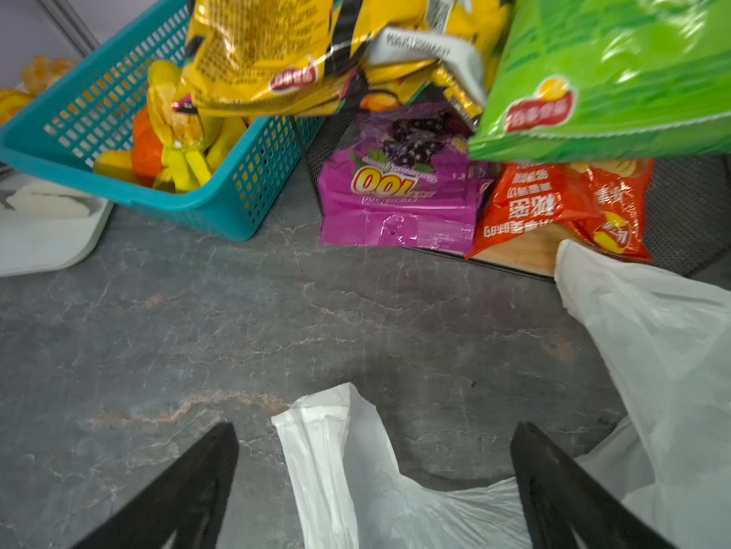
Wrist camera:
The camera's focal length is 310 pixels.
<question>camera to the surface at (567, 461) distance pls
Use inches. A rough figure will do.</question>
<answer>3 inches.</answer>
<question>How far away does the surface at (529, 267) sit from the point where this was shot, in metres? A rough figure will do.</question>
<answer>0.27 metres.</answer>
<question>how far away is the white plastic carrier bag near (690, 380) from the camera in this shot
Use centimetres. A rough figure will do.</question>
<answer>19 centimetres.</answer>
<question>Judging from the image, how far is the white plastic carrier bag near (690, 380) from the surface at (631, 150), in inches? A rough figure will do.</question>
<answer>7 inches.</answer>
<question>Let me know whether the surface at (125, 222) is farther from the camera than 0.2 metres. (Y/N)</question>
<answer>Y.</answer>
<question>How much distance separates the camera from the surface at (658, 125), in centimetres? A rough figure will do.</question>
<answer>9 centimetres.</answer>
